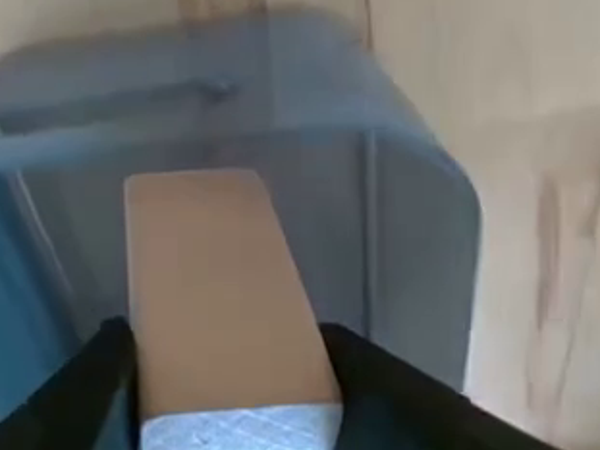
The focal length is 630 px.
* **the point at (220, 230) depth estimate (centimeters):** 11.4
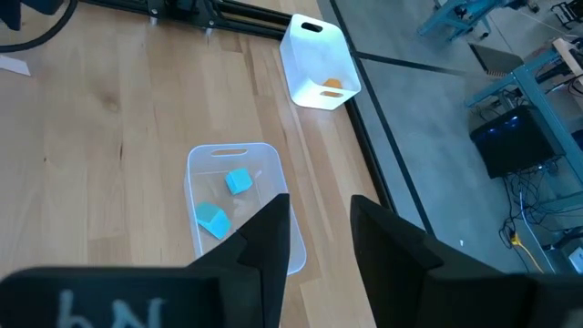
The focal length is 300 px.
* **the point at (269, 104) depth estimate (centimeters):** 61.3
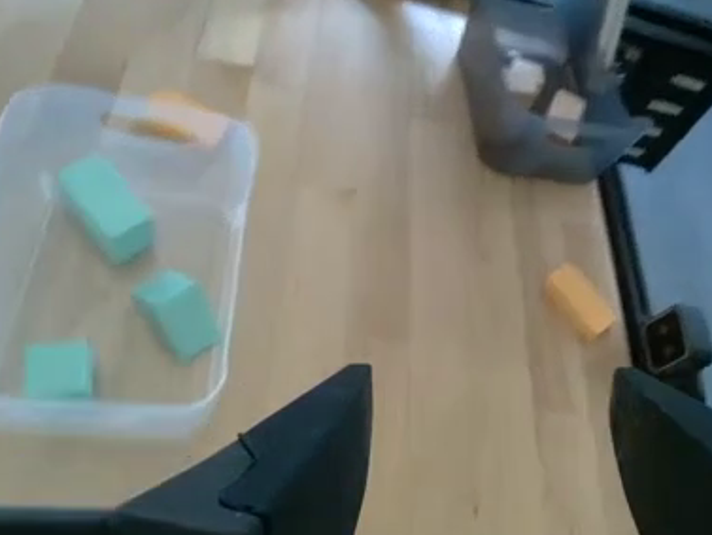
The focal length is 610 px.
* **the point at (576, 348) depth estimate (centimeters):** 47.7
